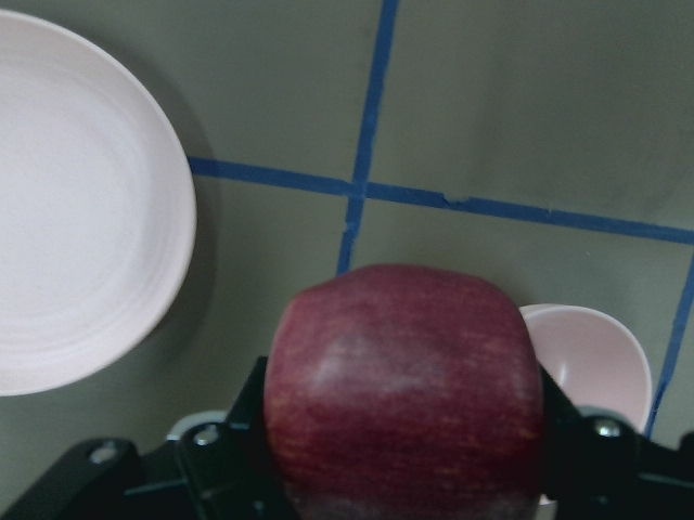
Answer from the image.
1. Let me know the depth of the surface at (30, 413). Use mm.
298 millimetres
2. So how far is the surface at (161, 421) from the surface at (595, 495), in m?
0.285 metres
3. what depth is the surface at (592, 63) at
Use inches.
12.4 inches
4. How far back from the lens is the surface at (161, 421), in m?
0.310 metres
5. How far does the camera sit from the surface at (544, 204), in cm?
32.5 centimetres
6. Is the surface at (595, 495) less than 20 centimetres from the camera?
yes
